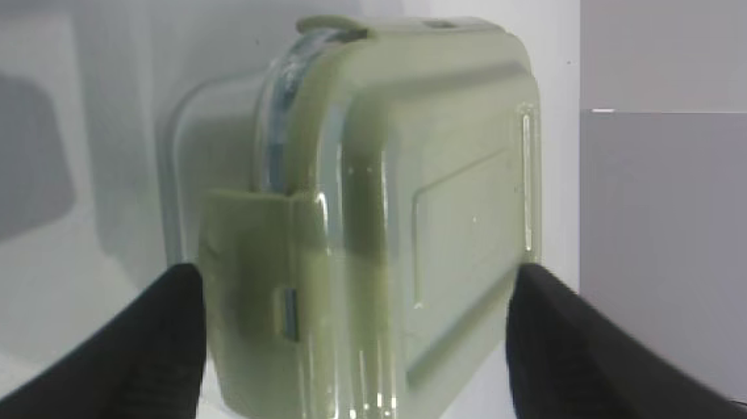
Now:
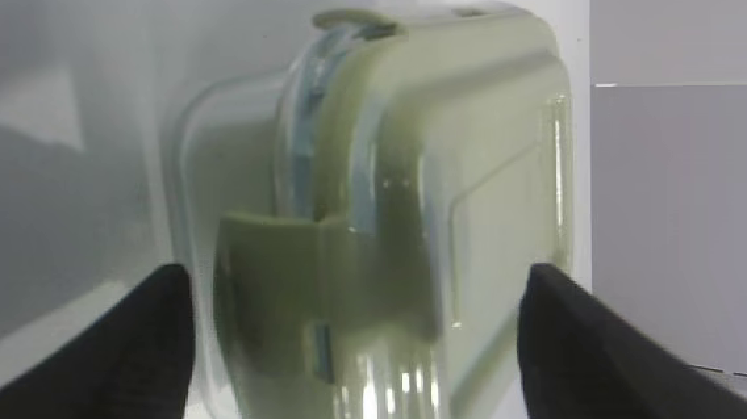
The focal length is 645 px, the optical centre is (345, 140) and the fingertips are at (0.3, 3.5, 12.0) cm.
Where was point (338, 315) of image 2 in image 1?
[304, 281]
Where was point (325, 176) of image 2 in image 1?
[295, 158]
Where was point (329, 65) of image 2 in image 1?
[304, 63]
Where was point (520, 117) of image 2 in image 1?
[486, 122]
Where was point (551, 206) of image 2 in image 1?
[519, 208]
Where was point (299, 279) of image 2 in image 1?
[270, 247]
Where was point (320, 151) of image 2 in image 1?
[291, 138]
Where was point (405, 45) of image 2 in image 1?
[374, 48]
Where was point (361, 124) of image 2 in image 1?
[328, 115]
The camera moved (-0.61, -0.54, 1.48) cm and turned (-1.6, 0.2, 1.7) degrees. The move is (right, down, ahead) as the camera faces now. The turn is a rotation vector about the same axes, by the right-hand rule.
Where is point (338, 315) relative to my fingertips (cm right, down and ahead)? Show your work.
Match in image 1: (304, 281)
Lens distortion: small
Without the rotation = (304, 281) rotated by (1.6, -0.2, -1.7) degrees = (306, 263)
Disparity in y = 263 − 315 = -52 px
Pixels from centre = 263 − 140 = 123 px
Depth = (focal length × move down − pixels from centre × move ahead) ÷ disparity = (645 × (-0.54) − 123 × 1.48) ÷ (-52) = (-348.3 − 182.04) ÷ (-52) = -530.34 ÷ (-52) = 10.2 cm
Right of the camera = (x − centre x) × depth ÷ focal length = (338 − 345) × 10.2 ÷ 645 = -0.1 cm
Down from the camera = (y − centre y) × depth ÷ focal length = (315 − 140) × 10.2 ÷ 645 = 2.8 cm
From the fingertips = (right, down, depth) − fingertips = (-0.1, 2.8, 10.2) − (0.3, 3.5, 12.0) = (-0.4, -0.7, -1.8) cm
Would closing now pinch that exact spot? maybe
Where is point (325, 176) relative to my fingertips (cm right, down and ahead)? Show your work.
Match in image 1: (295, 158)
Lens distortion: small
Without the rotation = (295, 158) rotated by (1.6, -0.2, -1.7) degrees = (293, 141)
Disparity in y = 141 − 176 = -35 px
Pixels from centre = 141 − 140 = 1 px
Depth = (focal length × move down − pixels from centre × move ahead) ÷ disparity = (645 × (-0.54) − 1 × 1.48) ÷ (-35) = (-348.3 − 1.48) ÷ (-35) = -349.78 ÷ (-35) = 10.0 cm
Right of the camera = (x − centre x) × depth ÷ focal length = (325 − 345) × 10.0 ÷ 645 = -0.3 cm
Down from the camera = (y − centre y) × depth ÷ focal length = (176 − 140) × 10.0 ÷ 645 = 0.6 cm
From the fingertips = (right, down, depth) − fingertips = (-0.3, 0.6, 10.0) − (0.3, 3.5, 12.0) = (-0.6, -2.9, -2.0) cm
Would closing now pinch that exact spot? no
